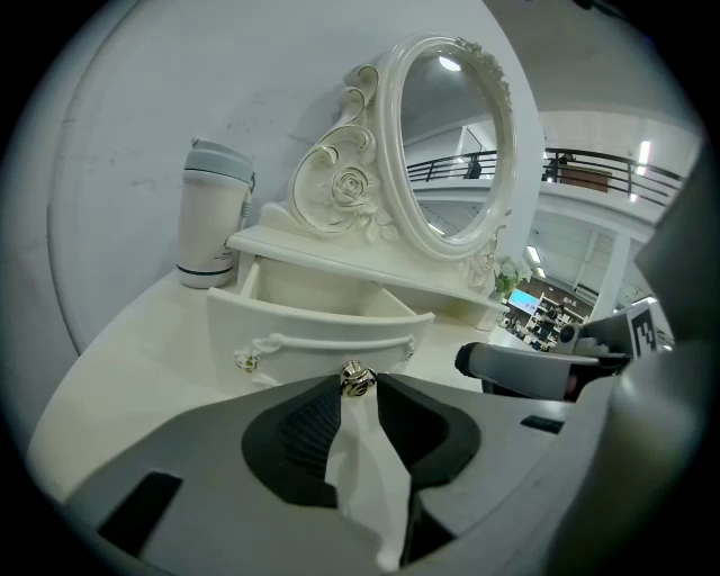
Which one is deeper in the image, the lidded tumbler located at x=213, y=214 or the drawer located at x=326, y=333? The lidded tumbler.
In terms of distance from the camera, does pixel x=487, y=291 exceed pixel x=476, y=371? Yes.
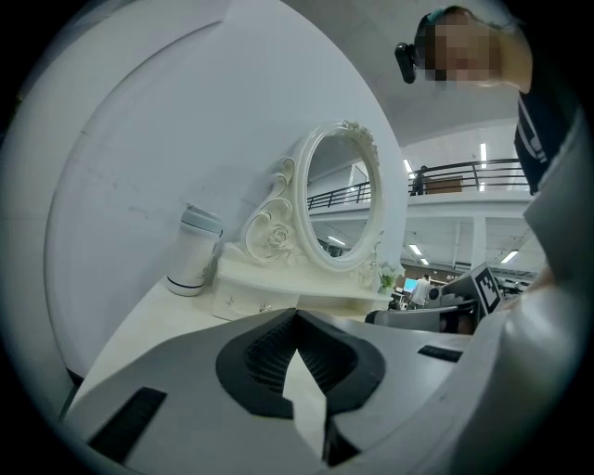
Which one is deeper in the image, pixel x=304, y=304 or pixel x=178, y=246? Pixel x=304, y=304.
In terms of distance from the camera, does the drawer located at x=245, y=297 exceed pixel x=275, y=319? Yes.
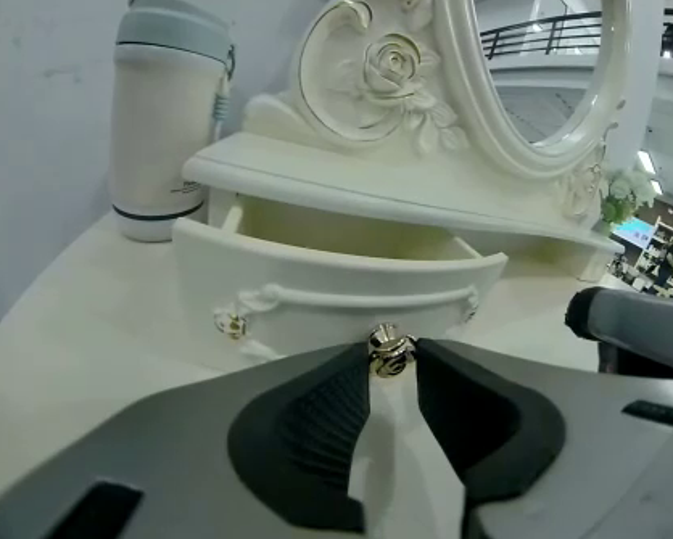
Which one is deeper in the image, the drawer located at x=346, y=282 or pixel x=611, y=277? Pixel x=611, y=277.
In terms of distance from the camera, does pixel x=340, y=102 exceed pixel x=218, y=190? Yes.
